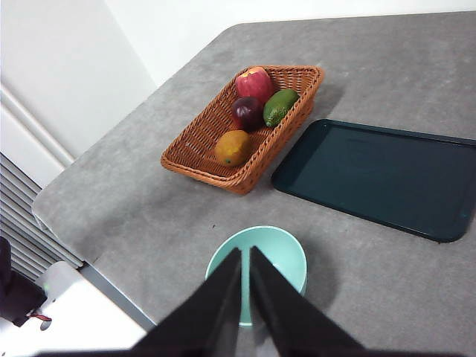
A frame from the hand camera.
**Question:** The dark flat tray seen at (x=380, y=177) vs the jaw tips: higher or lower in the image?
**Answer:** higher

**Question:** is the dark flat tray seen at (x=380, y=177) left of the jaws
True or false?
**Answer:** false

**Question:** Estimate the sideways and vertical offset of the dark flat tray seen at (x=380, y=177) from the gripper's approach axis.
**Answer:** 188 mm right; 96 mm down

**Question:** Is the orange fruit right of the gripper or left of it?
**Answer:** left

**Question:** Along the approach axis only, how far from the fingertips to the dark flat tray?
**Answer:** 328 mm

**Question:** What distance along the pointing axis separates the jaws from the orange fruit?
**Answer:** 421 mm

